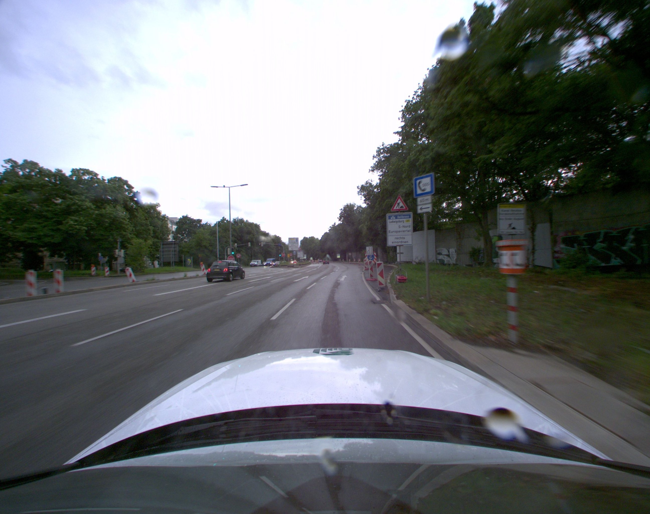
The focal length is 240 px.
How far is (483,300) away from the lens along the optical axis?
22.7 feet

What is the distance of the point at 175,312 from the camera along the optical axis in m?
6.95

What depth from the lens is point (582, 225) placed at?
44.1 feet

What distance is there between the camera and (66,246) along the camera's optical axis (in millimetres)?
35732

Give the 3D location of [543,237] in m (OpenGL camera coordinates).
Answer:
(12.65, 1.06, -14.36)

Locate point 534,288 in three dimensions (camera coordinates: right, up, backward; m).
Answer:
(7.07, -1.12, -8.38)

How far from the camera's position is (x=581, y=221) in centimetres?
1345

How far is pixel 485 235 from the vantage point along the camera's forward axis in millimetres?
15622

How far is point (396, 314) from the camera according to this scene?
21.0 ft

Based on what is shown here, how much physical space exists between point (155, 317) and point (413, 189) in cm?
801

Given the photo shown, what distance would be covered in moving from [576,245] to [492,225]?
4324 millimetres

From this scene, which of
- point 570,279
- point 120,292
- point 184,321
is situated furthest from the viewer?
point 120,292

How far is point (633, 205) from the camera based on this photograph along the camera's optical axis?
11687 mm

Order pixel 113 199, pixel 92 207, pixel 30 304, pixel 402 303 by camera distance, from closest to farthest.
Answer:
1. pixel 402 303
2. pixel 30 304
3. pixel 92 207
4. pixel 113 199

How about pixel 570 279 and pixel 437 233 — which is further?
pixel 437 233

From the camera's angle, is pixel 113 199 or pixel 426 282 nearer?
pixel 426 282

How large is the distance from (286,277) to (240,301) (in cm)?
1063

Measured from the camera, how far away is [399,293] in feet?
28.7

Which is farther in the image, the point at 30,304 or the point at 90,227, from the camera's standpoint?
the point at 90,227

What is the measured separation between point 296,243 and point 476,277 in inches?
1665

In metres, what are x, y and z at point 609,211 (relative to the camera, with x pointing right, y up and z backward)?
(14.44, 2.24, -12.55)

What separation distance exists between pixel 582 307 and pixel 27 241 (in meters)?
53.5

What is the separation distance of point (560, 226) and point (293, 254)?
120 ft
